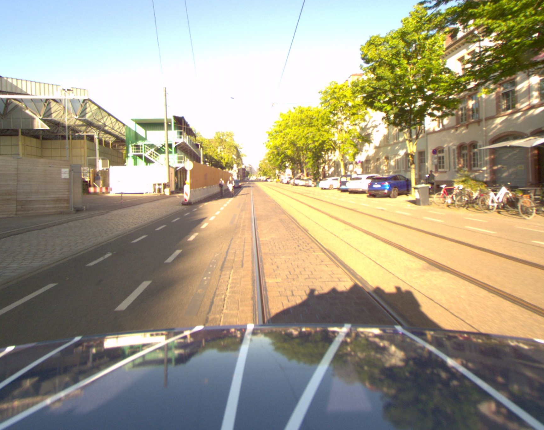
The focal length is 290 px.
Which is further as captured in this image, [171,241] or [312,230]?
[312,230]

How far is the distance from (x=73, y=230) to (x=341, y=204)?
11786 millimetres

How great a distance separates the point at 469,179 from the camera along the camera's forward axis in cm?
1462

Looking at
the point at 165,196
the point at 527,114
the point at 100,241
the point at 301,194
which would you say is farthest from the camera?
the point at 165,196

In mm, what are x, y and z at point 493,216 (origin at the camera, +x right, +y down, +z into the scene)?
(7592, -4, 10620)

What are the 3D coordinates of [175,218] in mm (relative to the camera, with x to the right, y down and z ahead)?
(-4446, 150, 12866)

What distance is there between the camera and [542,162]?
15.9 meters

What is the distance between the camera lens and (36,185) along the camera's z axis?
11605mm

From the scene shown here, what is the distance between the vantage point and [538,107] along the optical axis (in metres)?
15.5

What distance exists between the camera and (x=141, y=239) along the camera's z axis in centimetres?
838

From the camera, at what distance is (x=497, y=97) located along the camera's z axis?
58.3ft

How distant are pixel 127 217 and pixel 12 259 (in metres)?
6.82

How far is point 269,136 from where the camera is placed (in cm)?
6504

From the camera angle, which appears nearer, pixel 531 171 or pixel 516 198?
pixel 516 198

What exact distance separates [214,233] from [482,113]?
19.6 m

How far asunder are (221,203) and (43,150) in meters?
23.9

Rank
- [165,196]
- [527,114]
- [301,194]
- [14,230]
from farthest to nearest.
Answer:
[165,196] > [301,194] > [527,114] > [14,230]

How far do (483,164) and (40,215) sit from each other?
82.0 ft

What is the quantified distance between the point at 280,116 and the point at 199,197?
4271cm

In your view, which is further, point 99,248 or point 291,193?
point 291,193

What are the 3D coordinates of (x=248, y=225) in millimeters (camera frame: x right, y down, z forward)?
(-892, 336, 10402)

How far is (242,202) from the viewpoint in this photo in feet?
67.0

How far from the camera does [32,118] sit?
2316cm
